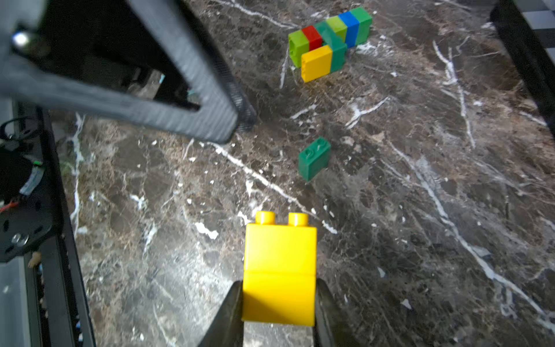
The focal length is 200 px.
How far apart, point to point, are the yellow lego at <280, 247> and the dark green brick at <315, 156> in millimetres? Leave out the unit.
125
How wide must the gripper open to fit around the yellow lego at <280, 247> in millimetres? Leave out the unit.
31
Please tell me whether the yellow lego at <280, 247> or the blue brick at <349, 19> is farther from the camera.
blue brick
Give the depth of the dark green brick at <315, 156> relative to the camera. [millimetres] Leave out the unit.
194
